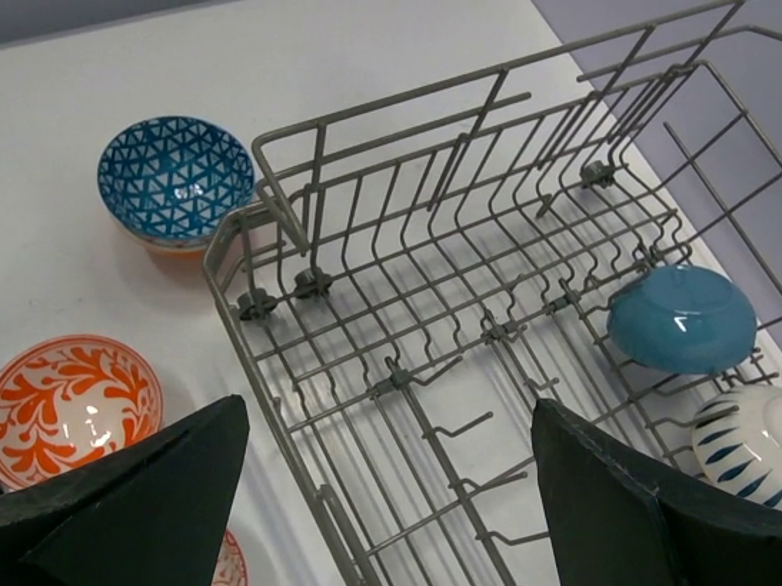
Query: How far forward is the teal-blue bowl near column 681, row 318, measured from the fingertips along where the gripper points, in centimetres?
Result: Still 21.3 cm.
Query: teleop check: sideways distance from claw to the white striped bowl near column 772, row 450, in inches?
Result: That's 10.7 in right.
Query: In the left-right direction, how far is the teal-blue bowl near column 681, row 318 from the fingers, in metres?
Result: I'd say 0.218 m right.
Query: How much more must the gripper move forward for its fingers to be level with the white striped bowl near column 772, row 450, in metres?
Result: 0.118 m forward.
